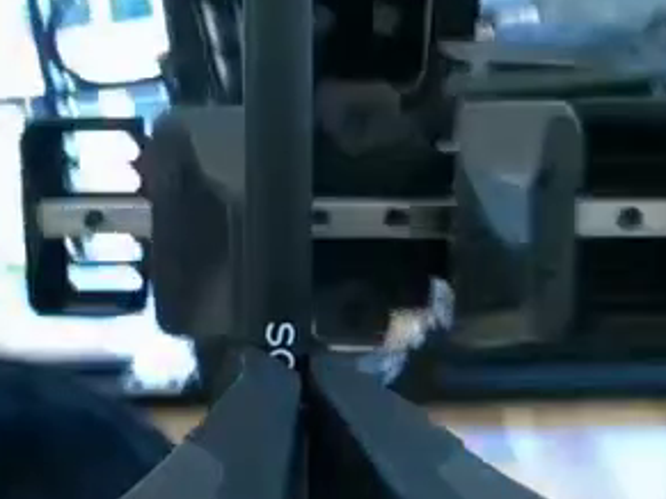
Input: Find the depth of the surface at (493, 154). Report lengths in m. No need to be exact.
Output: 0.19
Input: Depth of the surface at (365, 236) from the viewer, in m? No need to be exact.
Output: 0.21
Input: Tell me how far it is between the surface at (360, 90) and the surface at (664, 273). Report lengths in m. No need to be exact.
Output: 0.10
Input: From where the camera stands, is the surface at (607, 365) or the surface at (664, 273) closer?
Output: surface at (664, 273)
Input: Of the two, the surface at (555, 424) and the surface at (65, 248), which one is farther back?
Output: surface at (555, 424)
